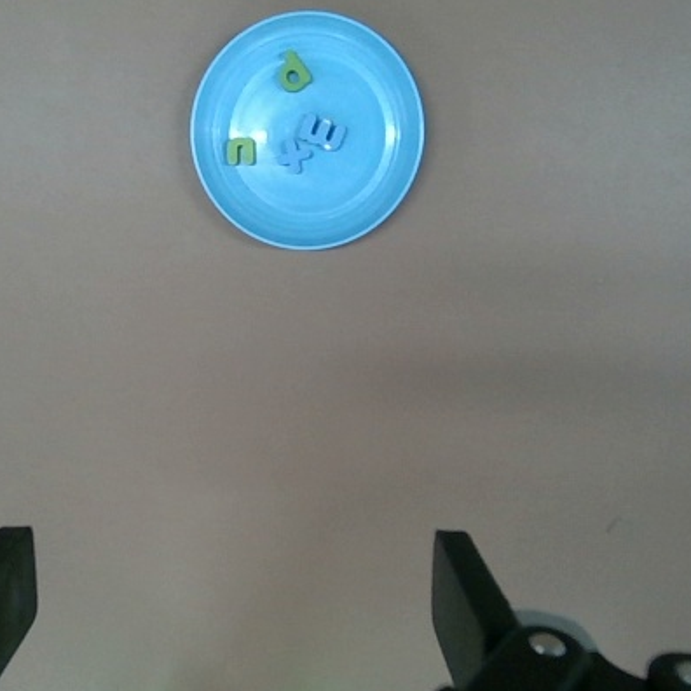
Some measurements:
Please work out how wide the blue plate is. (Unit: mm) That'd be about 200mm.
For this image, determine the depth of the blue plate. (Unit: mm) Looks like 597mm.
Tell me the distance from the camera to the small green letter at x=295, y=77. (Unit: mm) 589mm from the camera.
